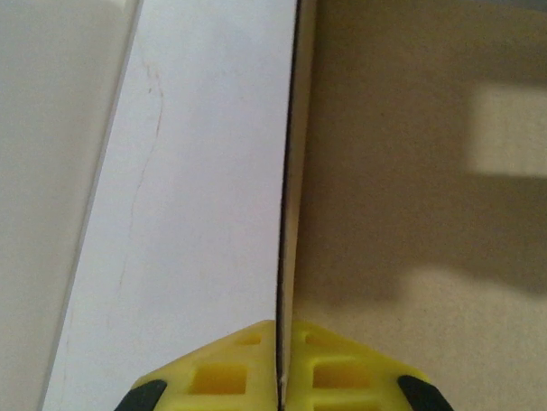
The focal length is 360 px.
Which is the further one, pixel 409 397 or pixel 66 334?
pixel 66 334

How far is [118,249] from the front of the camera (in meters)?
0.32

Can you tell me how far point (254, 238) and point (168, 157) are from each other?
110mm

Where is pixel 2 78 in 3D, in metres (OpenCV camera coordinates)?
(-0.221, -0.104, 0.289)

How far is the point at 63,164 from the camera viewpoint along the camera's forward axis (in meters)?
0.35

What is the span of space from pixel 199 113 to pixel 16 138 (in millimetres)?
171

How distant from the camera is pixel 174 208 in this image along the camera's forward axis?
28.3 centimetres

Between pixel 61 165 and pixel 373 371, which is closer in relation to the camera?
pixel 373 371

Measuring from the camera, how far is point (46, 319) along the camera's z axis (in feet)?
1.23

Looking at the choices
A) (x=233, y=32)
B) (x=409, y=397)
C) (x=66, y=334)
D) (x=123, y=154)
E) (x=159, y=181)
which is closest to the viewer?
(x=409, y=397)

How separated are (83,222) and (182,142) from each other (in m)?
0.16

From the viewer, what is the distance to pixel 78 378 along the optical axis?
13.30 inches

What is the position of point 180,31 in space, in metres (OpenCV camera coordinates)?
(-0.078, -0.145, 0.296)

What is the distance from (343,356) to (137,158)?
0.28 meters

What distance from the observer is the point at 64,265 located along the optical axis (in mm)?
373

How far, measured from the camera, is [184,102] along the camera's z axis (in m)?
0.29

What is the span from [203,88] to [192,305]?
16.5cm

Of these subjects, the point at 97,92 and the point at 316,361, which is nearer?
the point at 316,361

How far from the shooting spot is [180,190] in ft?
0.92

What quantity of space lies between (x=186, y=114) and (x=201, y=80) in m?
0.03

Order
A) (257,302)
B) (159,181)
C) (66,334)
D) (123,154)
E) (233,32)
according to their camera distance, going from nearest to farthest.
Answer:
(257,302), (233,32), (159,181), (123,154), (66,334)

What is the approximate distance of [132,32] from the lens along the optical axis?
334mm

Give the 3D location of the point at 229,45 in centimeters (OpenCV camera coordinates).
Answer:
(-3.3, -11.9, 26.4)
